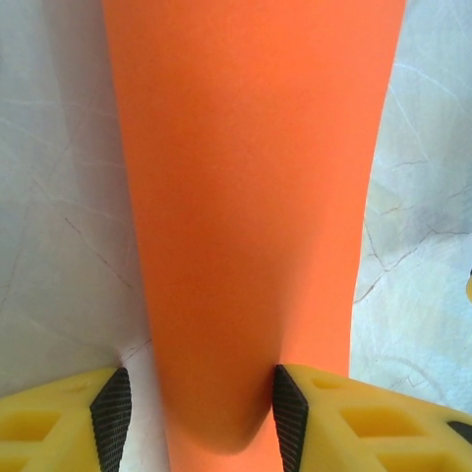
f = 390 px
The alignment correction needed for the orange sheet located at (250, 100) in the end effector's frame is one centimetre to the right and six centimetres up.
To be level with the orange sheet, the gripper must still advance one centimetre.
